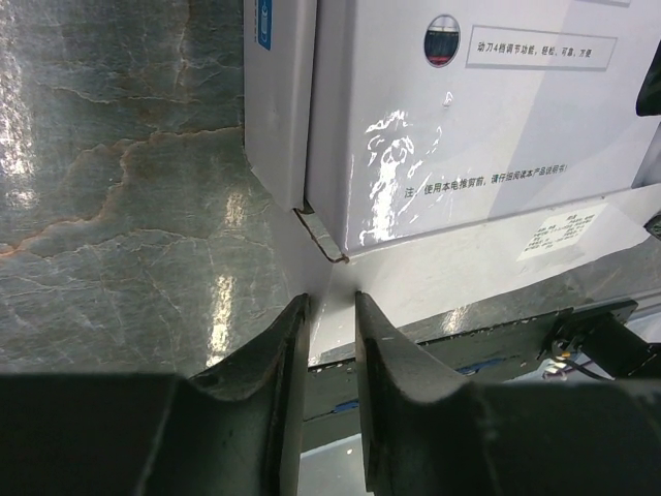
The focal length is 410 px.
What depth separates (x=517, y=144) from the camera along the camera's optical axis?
5.75 inches

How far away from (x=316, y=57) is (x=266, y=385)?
0.094m

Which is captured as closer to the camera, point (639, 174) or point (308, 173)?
point (308, 173)

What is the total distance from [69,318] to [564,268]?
267 millimetres

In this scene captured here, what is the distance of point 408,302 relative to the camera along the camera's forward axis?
172 millimetres

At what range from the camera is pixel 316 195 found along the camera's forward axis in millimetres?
139

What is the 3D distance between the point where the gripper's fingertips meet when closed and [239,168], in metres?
0.086

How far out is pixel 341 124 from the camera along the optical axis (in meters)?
0.113

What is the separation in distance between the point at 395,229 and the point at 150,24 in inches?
4.57

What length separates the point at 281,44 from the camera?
124 millimetres

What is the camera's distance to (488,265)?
18.3 centimetres

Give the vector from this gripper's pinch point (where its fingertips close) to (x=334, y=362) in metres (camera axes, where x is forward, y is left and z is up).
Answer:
(0.177, 0.000, -0.072)

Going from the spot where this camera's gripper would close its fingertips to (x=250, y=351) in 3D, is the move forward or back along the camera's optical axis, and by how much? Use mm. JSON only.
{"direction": "back", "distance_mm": 60}

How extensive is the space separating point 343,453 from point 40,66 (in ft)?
1.355

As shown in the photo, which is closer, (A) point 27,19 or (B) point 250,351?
(B) point 250,351

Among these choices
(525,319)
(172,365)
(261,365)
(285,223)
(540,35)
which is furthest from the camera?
(525,319)

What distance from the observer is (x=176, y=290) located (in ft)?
0.713

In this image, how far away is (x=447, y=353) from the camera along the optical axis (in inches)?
16.07

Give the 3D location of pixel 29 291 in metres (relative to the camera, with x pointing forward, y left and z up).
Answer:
(0.181, 0.139, -0.019)

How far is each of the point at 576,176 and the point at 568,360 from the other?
0.476 metres

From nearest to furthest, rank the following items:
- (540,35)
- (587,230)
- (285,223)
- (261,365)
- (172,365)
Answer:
1. (261,365)
2. (540,35)
3. (285,223)
4. (587,230)
5. (172,365)

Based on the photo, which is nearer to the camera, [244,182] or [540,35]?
[540,35]

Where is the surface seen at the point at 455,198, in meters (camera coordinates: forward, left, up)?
(0.144, -0.043, 0.018)

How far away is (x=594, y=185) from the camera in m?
0.184

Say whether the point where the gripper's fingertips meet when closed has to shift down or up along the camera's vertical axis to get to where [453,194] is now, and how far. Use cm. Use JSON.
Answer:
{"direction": "up", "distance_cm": 3.8}

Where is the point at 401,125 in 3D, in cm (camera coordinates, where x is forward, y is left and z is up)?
(11.9, -1.9, 3.7)

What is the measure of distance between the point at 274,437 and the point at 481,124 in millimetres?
113
